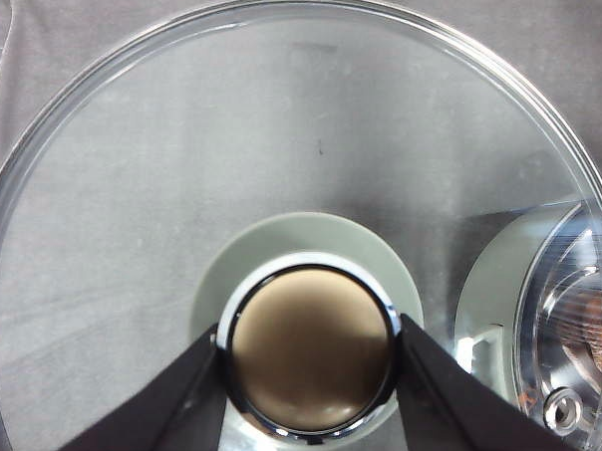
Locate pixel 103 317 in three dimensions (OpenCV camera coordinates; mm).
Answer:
(-182, 84, 427)

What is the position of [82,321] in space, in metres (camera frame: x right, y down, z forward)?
(-0.201, 0.088, 0.427)

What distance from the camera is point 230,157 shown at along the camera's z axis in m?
0.447

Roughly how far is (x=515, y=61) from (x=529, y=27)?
0.133 ft

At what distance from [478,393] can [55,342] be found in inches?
17.07

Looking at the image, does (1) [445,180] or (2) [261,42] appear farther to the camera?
(2) [261,42]

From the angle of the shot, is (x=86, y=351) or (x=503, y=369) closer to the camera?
(x=503, y=369)

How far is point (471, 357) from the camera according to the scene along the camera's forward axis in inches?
11.22

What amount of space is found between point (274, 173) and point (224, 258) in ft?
1.028

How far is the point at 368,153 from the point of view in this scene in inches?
17.17

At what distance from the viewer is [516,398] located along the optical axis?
254mm

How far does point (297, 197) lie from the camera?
0.434 metres

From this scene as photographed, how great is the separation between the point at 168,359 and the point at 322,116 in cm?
27.0

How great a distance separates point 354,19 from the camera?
0.164m

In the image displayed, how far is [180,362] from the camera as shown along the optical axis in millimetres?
100

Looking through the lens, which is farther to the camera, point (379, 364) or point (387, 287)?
point (387, 287)

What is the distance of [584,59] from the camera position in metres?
0.434

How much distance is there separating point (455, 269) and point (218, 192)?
234 millimetres

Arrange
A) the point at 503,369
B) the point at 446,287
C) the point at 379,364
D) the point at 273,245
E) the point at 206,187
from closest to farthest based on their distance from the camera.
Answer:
the point at 379,364
the point at 273,245
the point at 503,369
the point at 446,287
the point at 206,187

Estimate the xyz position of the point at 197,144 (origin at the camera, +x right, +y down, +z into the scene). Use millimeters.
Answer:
(-102, -80, 453)

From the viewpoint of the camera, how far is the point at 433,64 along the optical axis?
448 millimetres

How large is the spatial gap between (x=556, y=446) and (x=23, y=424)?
0.469 meters

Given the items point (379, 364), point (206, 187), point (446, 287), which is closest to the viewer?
point (379, 364)
